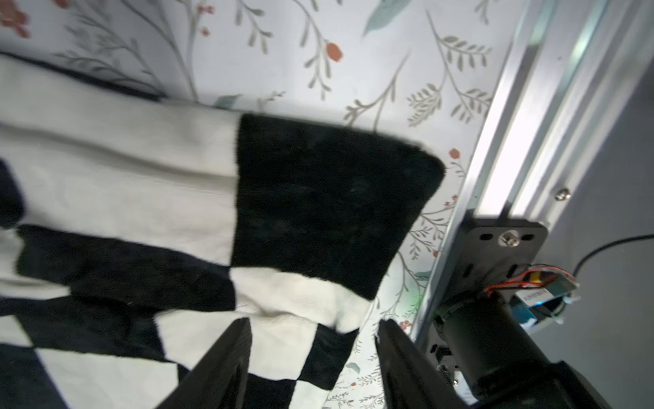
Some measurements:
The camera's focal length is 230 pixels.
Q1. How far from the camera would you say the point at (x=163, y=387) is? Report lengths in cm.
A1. Around 29.0 centimeters.

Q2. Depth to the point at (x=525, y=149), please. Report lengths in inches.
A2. 6.6 inches or so.

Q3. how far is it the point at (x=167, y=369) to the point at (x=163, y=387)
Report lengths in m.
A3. I get 0.040 meters.

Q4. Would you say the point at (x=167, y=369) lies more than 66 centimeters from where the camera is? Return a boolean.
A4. False

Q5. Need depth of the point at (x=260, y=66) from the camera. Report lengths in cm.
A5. I'd say 14.0 centimeters.

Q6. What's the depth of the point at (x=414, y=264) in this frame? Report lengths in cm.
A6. Looks like 21.5 centimeters.

